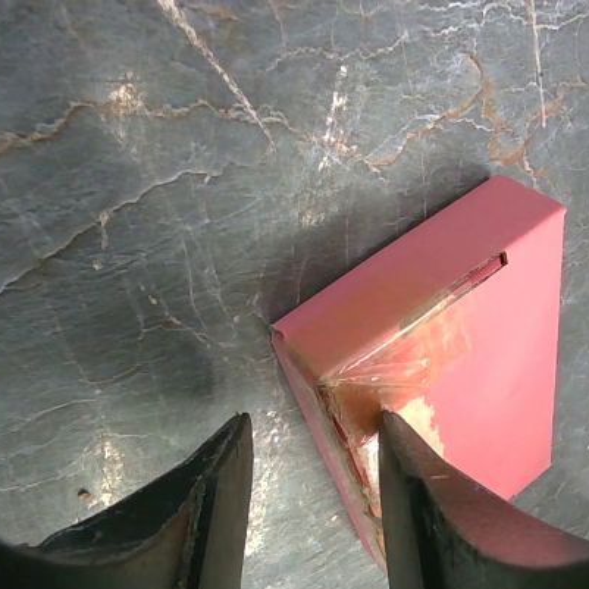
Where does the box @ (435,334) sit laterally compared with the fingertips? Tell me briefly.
31 mm right, approximately.
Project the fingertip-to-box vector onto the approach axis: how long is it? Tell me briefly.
About 14 mm along the axis.
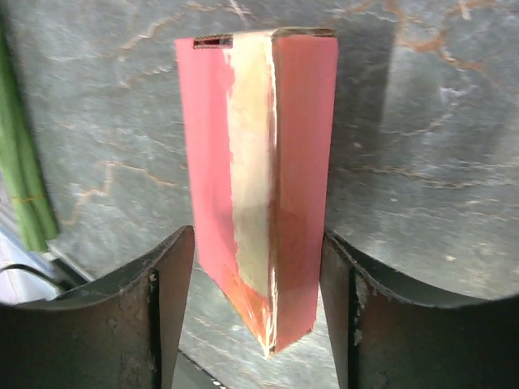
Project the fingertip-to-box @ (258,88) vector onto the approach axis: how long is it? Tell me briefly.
About 8 mm along the axis.
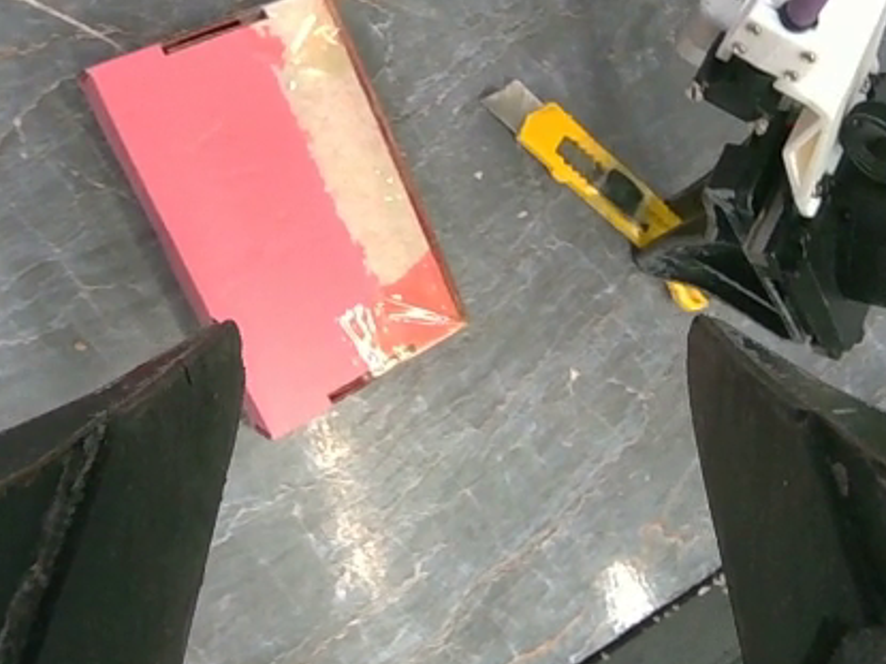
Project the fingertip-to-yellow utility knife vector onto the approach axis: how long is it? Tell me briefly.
About 168 mm along the axis.
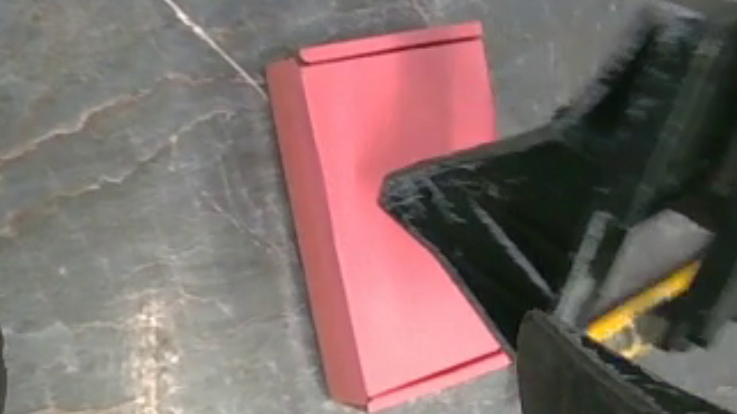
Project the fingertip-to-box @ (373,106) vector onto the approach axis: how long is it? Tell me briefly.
About 156 mm along the axis.
